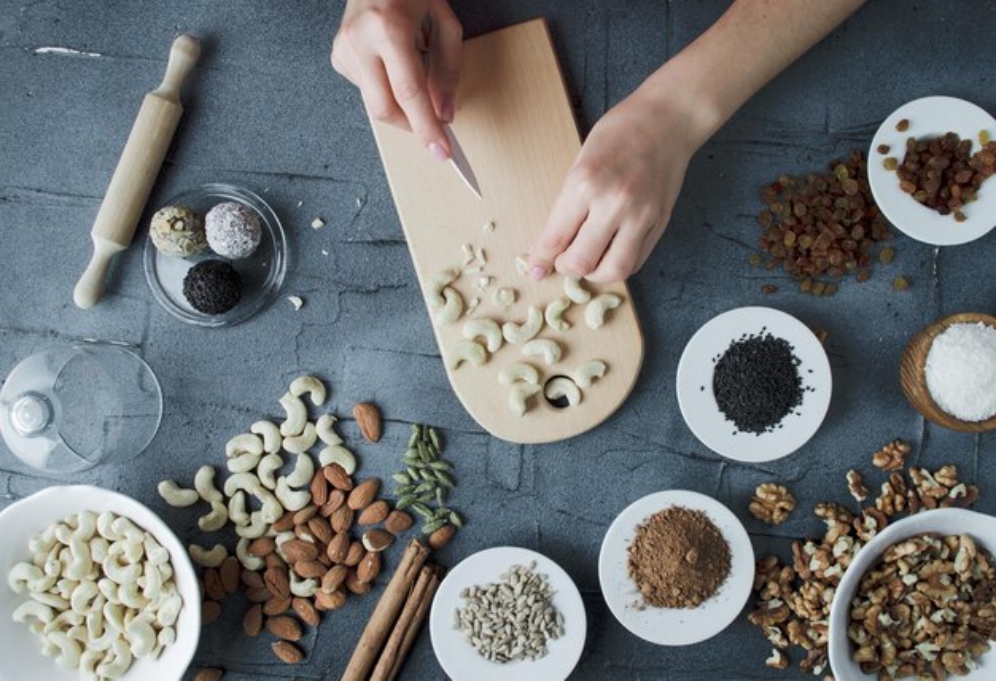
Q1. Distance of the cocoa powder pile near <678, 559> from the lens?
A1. 94 centimetres

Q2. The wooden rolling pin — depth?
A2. 97 centimetres

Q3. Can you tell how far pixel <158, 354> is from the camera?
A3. 99 centimetres

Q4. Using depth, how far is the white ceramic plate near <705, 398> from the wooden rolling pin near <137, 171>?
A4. 40 centimetres

